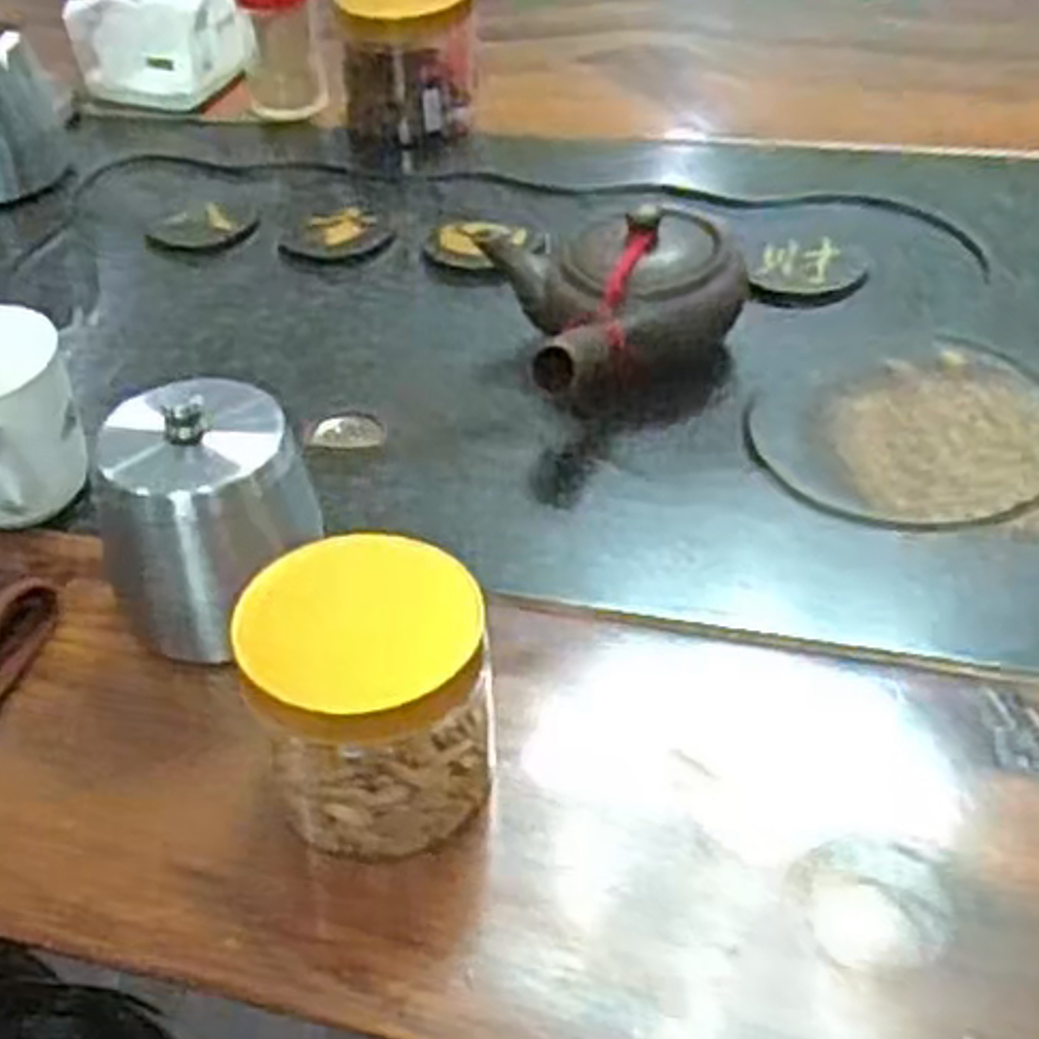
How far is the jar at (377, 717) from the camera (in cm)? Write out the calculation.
Edges: (361, 533), (361, 861)
Physical span ≈ 11.4 cm
Span in pixels = 861 - 533 = 328 px
Focal length ≈ 1360 px
Distance = focal length · physical span / span in pixels = 1360 · 11.4 / 328 = 47.3 cm
